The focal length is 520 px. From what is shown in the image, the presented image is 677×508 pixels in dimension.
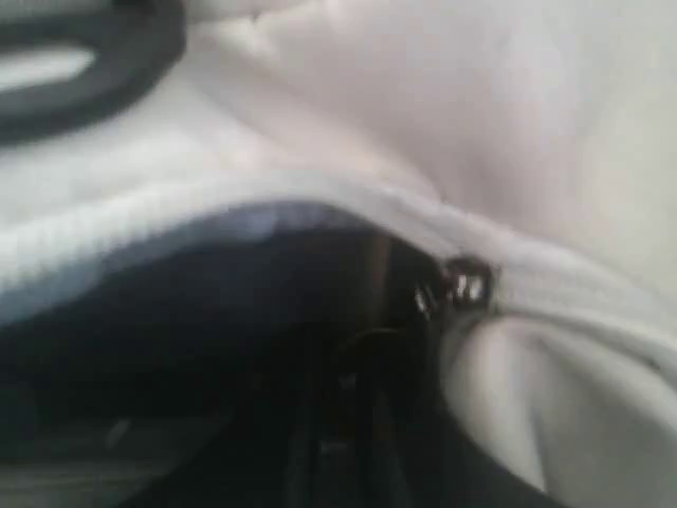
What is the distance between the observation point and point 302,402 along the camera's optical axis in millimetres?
86

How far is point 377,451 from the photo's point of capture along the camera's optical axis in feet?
0.25

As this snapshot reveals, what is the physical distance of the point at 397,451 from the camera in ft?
0.24

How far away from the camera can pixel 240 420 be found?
80 millimetres

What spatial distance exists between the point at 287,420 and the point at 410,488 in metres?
0.02

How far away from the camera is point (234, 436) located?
0.248ft

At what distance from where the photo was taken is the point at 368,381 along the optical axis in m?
0.10

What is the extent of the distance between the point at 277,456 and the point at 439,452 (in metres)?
0.02

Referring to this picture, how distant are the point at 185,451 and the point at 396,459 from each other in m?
0.07

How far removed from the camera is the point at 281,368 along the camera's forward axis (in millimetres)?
98

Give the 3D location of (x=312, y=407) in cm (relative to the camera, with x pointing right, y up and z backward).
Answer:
(-0.4, -2.8, -8.5)

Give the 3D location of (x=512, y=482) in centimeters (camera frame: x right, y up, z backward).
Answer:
(2.2, -3.1, -6.6)

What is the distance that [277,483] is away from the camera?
2.52 inches

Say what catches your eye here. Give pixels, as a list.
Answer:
- cream fabric duffel bag (550, 106)
